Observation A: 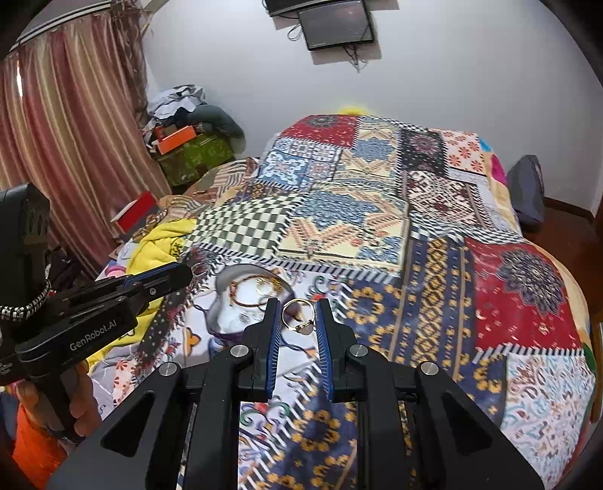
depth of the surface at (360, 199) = 39.0 centimetres
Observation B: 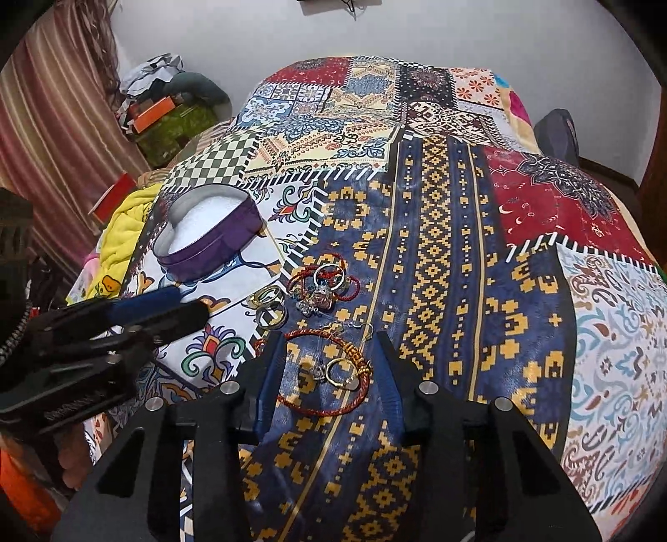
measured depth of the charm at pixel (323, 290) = 16.7 centimetres
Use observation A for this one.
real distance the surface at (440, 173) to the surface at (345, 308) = 50.1 centimetres
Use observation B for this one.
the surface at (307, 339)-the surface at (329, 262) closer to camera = the surface at (307, 339)
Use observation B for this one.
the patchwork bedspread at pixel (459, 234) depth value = 17.1 centimetres
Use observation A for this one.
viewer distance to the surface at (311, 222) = 33.2 centimetres
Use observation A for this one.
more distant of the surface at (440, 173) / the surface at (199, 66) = the surface at (199, 66)
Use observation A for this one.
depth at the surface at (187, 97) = 128.0 centimetres
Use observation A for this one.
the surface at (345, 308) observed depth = 25.2 centimetres
